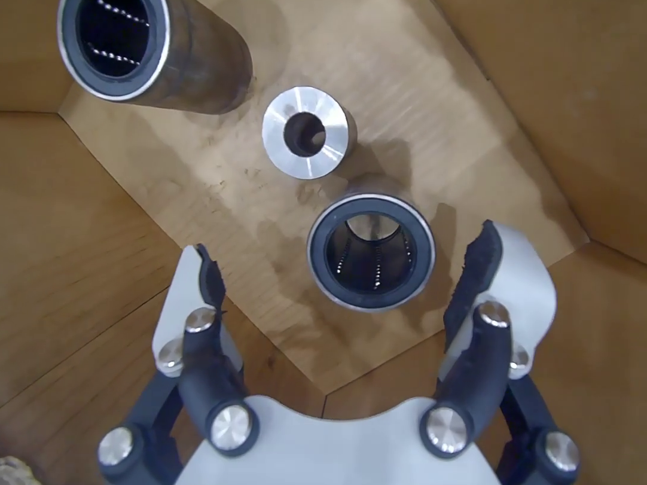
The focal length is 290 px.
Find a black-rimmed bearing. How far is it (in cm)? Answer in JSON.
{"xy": [372, 252], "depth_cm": 16.1}
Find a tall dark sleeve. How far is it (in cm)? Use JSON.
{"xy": [159, 52], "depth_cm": 9.6}
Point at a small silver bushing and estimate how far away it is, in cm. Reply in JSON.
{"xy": [308, 134], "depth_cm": 14.3}
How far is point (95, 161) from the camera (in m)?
0.184
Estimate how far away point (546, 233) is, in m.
0.166
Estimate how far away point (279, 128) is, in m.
0.118
